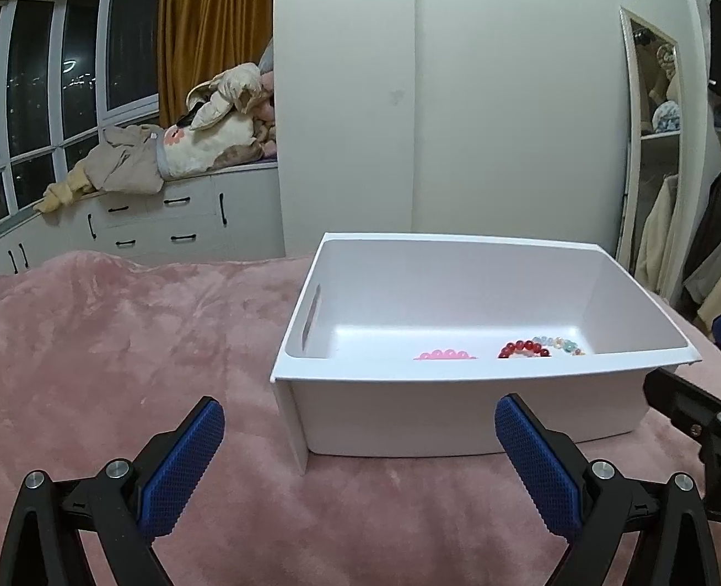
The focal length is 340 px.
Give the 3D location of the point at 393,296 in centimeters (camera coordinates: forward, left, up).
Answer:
(32.7, -3.2, -0.4)

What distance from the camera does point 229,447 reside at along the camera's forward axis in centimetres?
21.7

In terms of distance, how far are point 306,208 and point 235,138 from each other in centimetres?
48.5

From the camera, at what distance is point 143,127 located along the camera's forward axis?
1.411 meters

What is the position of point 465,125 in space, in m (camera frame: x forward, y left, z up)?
(0.915, -0.322, 0.515)

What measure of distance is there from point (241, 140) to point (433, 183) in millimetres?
719

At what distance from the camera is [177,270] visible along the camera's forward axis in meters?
0.470

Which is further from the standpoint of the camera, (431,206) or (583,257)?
(431,206)

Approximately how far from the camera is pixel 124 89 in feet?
4.744

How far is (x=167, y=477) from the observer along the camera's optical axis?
0.208 feet

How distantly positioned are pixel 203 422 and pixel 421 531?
15.5 cm

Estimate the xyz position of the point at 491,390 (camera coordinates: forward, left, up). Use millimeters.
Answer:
(168, -71, -52)

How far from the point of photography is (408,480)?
7.78 inches

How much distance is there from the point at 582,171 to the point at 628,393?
3.643 feet

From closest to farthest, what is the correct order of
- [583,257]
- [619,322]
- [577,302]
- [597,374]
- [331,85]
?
1. [597,374]
2. [619,322]
3. [583,257]
4. [577,302]
5. [331,85]

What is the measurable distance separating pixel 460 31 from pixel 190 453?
1135 millimetres

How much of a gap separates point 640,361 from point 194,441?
22.5 centimetres

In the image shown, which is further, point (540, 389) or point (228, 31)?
point (228, 31)

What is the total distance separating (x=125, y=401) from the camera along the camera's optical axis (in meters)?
0.239

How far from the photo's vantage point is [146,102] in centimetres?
149.3

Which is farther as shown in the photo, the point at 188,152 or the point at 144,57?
the point at 144,57

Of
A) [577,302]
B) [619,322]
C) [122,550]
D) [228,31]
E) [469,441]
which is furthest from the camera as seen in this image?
[228,31]

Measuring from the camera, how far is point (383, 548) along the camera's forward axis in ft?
0.519
